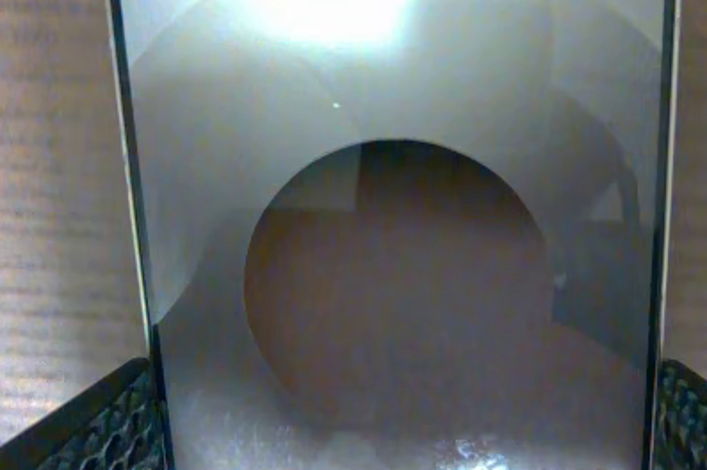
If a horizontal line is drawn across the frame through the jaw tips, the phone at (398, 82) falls above it.
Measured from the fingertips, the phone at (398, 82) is 51 mm away.
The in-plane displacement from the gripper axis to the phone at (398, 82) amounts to 1 mm left and 50 mm up.
